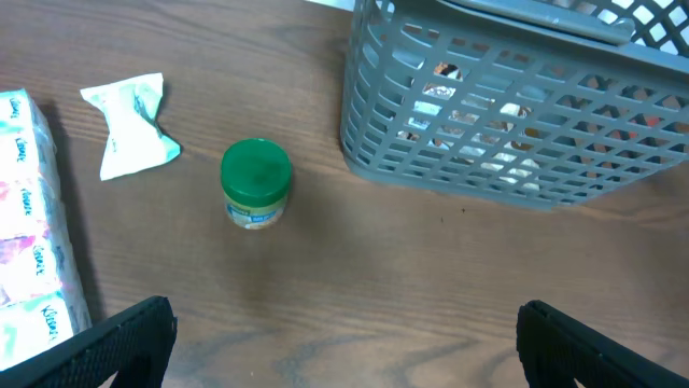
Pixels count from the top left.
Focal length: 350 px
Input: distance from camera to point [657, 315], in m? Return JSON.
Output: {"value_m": 0.464}
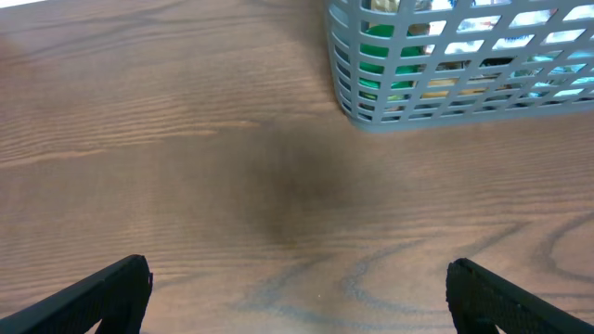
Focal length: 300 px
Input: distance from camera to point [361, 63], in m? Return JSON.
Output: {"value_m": 0.268}
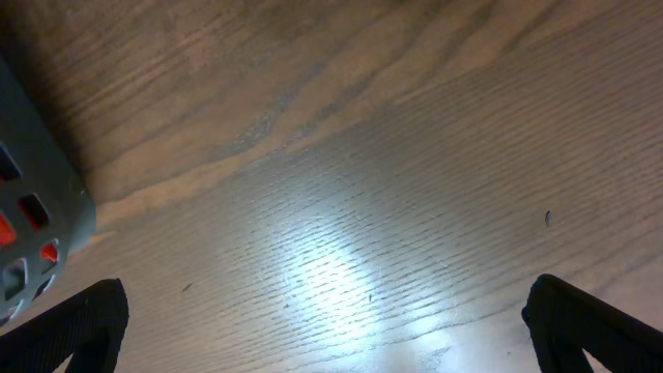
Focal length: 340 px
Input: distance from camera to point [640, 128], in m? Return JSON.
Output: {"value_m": 0.195}
